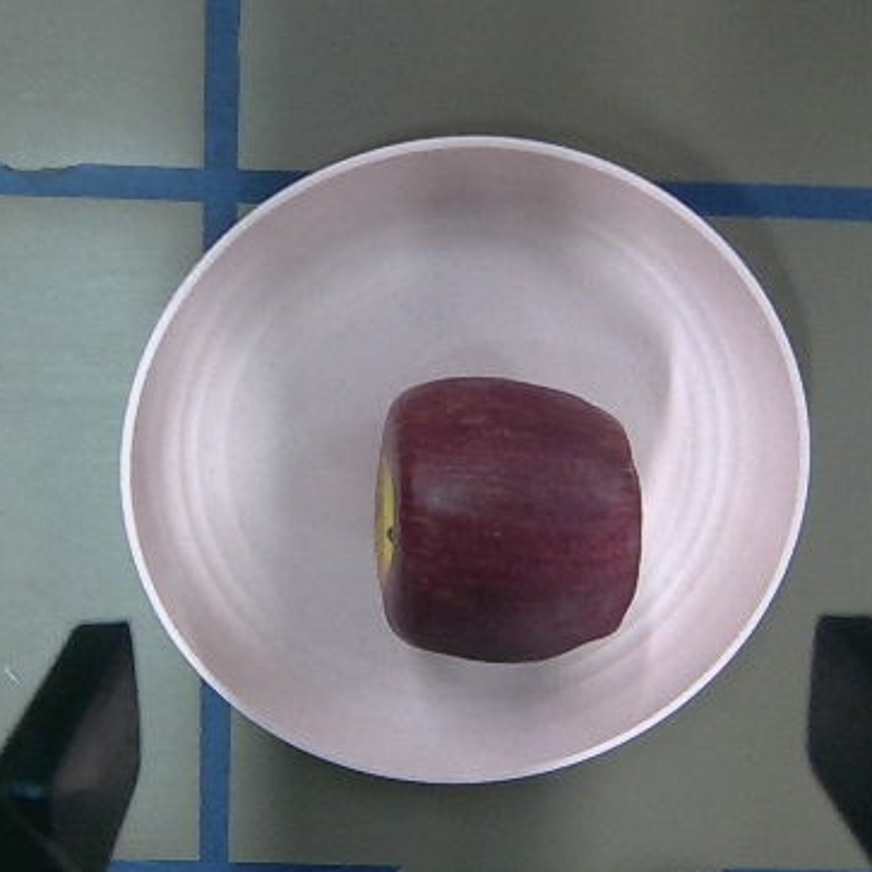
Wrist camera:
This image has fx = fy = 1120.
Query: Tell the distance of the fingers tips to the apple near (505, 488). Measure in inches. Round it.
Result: Roughly 5 inches.
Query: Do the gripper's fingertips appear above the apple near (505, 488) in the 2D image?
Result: No.
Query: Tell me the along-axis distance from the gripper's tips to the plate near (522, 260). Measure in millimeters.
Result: The plate near (522, 260): 183 millimeters.
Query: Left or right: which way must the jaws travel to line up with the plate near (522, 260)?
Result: For the plate near (522, 260), it's right.
